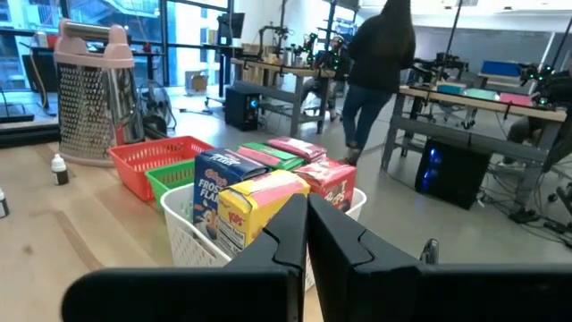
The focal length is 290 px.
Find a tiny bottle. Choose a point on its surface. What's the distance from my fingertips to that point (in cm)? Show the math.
Where the fingertips would meet: at (312, 210), depth ≈ 10.9 cm
Tiny bottle: at (58, 165), depth ≈ 44.2 cm
Ahead = object depth - fingertip depth = 44.2 - 10.9 = 33.3 cm
Right of the fingertips ≈ -35.9 cm
Down from the fingertips ≈ -1.3 cm
Straight-line distance = sqrt(ahead^2 + right^2 + down^2) = sqrt(33.3^2 + (-35.9)^2 + (-1.3)^2) = 49.0 cm
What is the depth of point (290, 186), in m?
0.248
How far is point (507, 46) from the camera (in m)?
3.422
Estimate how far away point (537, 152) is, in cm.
162.3
